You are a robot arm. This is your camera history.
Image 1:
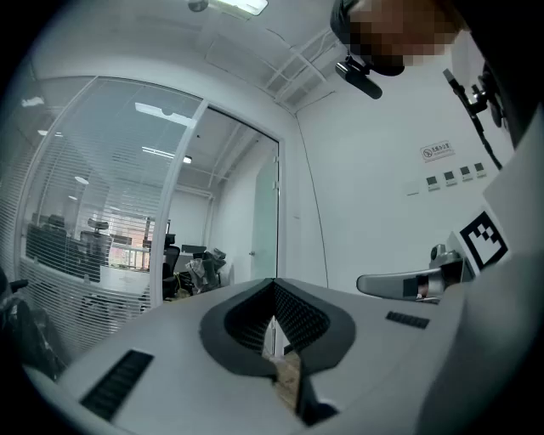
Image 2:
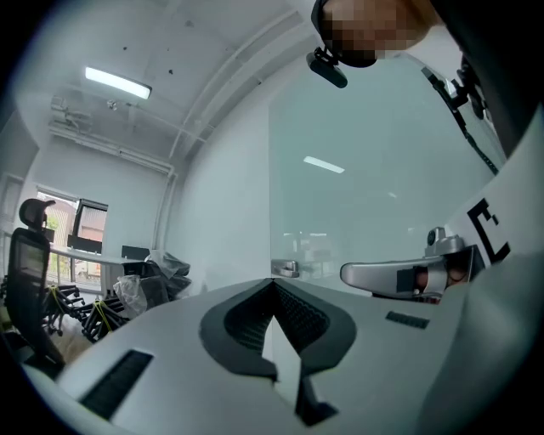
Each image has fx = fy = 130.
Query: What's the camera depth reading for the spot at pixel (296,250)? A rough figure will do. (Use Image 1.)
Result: ~130 centimetres.
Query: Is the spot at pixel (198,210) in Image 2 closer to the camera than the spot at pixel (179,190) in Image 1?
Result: Yes.
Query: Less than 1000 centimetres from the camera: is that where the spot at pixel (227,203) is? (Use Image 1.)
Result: Yes.
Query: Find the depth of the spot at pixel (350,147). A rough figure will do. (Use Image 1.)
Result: ~104 centimetres.
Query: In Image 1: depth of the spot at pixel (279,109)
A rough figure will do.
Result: ~164 centimetres.
